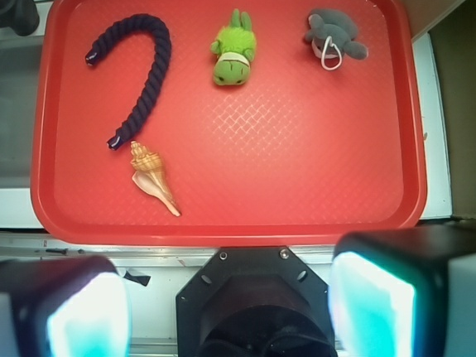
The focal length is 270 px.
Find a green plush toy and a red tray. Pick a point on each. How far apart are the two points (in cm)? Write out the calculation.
Green plush toy: pixel (234, 49), depth ~ 26.4 cm
Red tray: pixel (311, 175), depth ~ 28.5 cm
Gap across the image ~ 14.7 cm
Depth gap = 28.5 - 26.4 = 2.1 cm
Total distance = sqrt(gap across the image**2 + depth gap**2) = sqrt(14.7**2 + 2.1**2) = 14.8 cm
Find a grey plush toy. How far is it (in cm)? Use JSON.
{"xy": [334, 38], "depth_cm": 25.1}
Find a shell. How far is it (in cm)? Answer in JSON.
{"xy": [152, 178], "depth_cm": 26.0}
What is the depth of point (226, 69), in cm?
26.6
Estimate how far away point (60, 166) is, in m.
0.281
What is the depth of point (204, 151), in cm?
28.5
